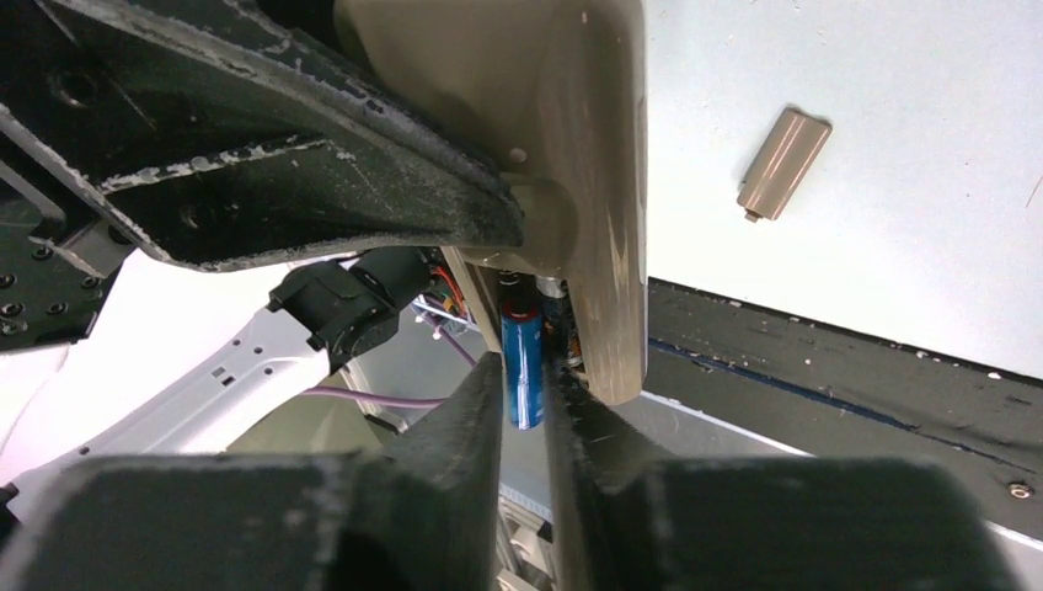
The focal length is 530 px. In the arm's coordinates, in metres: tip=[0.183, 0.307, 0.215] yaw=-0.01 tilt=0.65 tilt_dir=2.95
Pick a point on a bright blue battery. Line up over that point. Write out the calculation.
Bright blue battery: pixel (519, 320)
Where the gripper would land: (764, 108)
Gap right in the image ~ 0.003 m
Gap up in the image ~ 0.022 m (as if seen from straight overhead; perspective puts the point's pixel below the landing spot)
Image right, in the arm's axes = (cos(yaw), sin(yaw)) = (cos(-0.01), sin(-0.01)) = (1.000, -0.010)
Image up, in the arm's axes = (-sin(yaw), cos(yaw)) = (0.010, 1.000)
Move = gap right * image right + gap up * image up = 0.003 * (1.000, -0.010) + 0.022 * (0.010, 1.000) = (0.003, 0.022) m
New position = tip + move = (0.183, 0.307) + (0.003, 0.022) = (0.186, 0.329) m
Distance to move = sqrt(0.003**2 + 0.022**2) = 0.022 m
Lined up before moving (within 0.02 m)? 0.022 >= 0.02, so no
